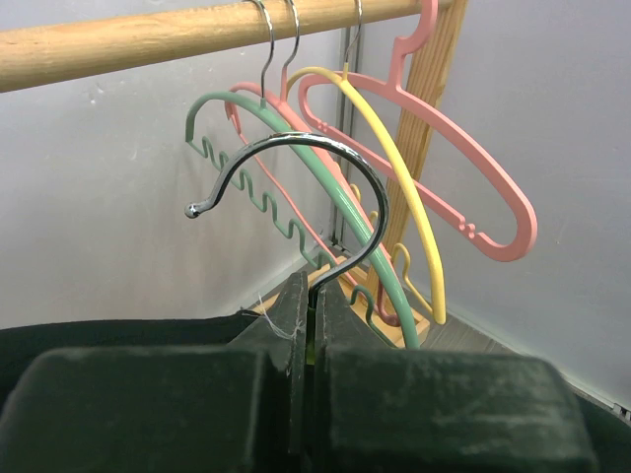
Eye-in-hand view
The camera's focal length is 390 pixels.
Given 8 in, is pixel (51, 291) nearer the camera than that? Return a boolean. False
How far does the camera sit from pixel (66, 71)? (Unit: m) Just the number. 0.210
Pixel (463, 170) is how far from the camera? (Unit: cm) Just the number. 68.5
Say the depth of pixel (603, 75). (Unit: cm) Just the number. 49.6
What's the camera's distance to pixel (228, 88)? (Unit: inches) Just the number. 21.8
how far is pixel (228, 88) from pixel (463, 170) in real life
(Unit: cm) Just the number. 42.2
